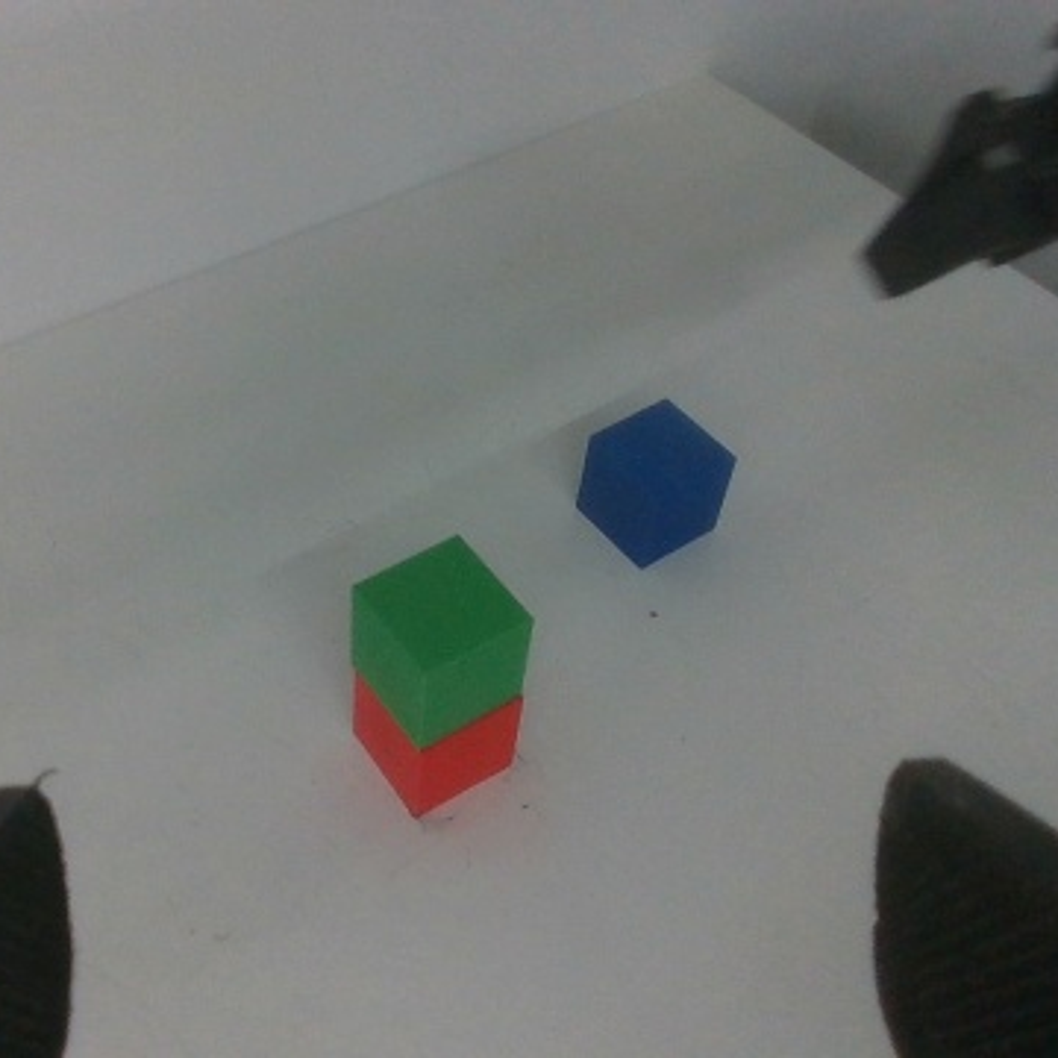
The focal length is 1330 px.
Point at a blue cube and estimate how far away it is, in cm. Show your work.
Position in the image: (653, 483)
Edge pixels: (603, 429), (706, 533)
Size in pixels = sqrt((706 - 603)**2 + (533 - 429)**2) = 146 px
Real size ~ 7.1 cm
Depth = focal length * real size / size in pixels = 1330 * 7.1 / 146 = 64.7 cm
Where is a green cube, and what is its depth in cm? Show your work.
Position in the image: (439, 618)
Edge pixels: (399, 564), (482, 713)
Size in pixels = sqrt((482 - 399)**2 + (713 - 564)**2) = 171 px
Real size ~ 6.6 cm
Depth = focal length * real size / size in pixels = 1330 * 6.6 / 171 = 51.3 cm
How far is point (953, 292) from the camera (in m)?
0.768
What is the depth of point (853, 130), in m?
1.074
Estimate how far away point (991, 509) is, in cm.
65.9
